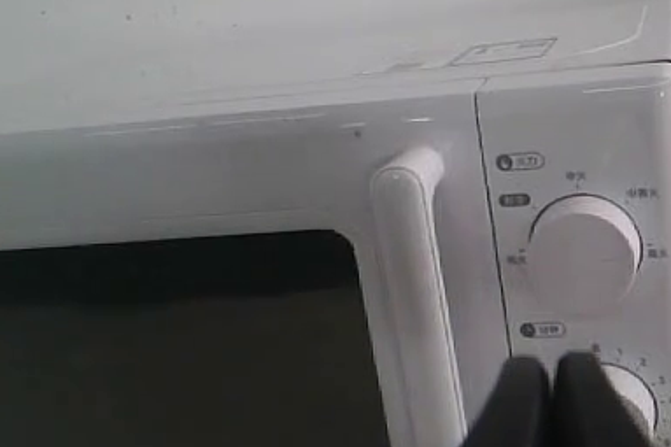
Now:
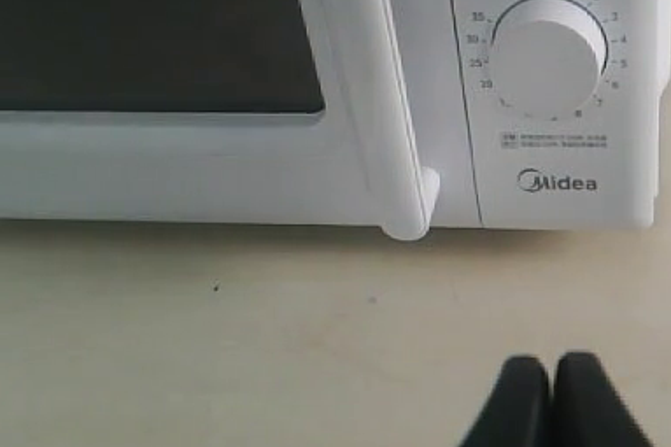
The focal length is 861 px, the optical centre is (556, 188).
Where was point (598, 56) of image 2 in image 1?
[649, 416]
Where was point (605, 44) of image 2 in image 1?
[654, 405]
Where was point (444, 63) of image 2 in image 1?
hidden
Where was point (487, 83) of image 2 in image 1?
hidden
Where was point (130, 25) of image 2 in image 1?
[226, 396]
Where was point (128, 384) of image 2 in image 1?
out of view
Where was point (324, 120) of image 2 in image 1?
out of view
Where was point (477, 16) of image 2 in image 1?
hidden
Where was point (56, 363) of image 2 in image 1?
out of view
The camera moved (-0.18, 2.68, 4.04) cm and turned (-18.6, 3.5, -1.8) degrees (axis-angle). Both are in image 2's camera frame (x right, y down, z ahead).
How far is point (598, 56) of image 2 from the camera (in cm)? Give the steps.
Match in image 1: (649, 416)
Lens distortion: small
Without the rotation = (649, 416) rotated by (18.6, -3.5, 1.8) degrees = (591, 133)
Shift in y = 133 - 56 = 77 px
Pixels from centre = 133 - 188 = -55 px
Depth = (focal length × move down - pixels from centre × move ahead) / shift = (861 × 2.68 - (-55) × 4.04) / 77 = (2307.48 - (-222.2)) / 77 = 2529.68 / 77 = 32.9 cm
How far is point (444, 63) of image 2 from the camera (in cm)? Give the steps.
Match in image 1: hidden, so can't triangulate
Estimated depth ≈ 35.0 cm
